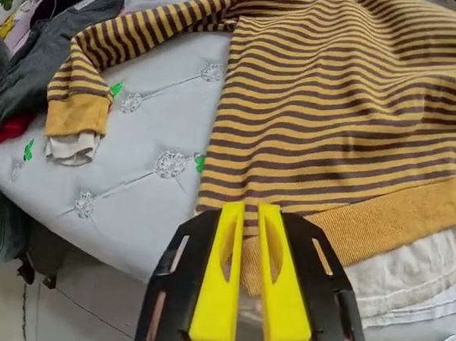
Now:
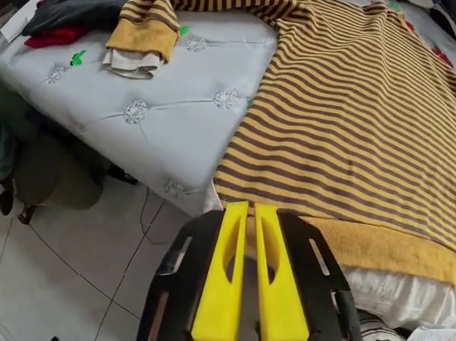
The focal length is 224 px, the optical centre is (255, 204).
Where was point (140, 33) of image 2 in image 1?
[69, 113]
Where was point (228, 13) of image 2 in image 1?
[163, 46]
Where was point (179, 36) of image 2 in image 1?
[111, 99]
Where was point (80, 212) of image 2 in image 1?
[100, 266]
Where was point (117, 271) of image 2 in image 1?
hidden
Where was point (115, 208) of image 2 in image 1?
hidden
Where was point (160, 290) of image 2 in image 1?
on the gripper
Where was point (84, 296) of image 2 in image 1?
out of view
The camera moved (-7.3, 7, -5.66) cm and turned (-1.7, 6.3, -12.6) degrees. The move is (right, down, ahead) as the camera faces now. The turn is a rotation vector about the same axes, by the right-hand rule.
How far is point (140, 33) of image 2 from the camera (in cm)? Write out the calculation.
Same point in image 1: (69, 113)
Lens distortion: too large to triangulate
Estimated depth: about 25.5 cm
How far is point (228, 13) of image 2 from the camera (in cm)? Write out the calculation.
Same point in image 1: (163, 46)
Lens distortion: too large to triangulate
Estimated depth: about 32.5 cm
